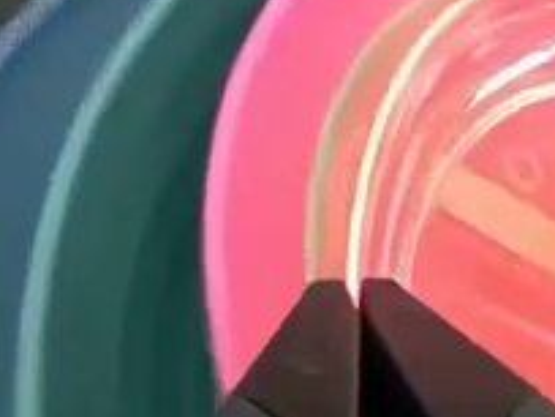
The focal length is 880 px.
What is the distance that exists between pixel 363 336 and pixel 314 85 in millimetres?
62

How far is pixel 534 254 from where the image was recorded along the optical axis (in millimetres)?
161

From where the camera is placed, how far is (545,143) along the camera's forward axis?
0.555ft

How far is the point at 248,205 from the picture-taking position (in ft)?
0.43

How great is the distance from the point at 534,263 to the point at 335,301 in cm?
7.5

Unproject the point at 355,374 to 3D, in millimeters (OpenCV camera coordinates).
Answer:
(7, 15, 80)

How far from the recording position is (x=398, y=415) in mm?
80

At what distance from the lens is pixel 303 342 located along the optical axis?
86 millimetres

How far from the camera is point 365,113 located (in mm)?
149

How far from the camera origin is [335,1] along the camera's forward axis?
150 millimetres

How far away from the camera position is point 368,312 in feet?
0.31

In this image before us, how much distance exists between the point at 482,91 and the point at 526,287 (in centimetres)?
3.7

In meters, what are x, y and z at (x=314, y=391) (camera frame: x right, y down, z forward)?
(0.003, 0.015, 0.075)

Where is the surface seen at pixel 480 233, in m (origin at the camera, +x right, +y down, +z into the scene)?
(0.036, 0.004, 0.158)

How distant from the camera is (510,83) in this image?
16.8 centimetres
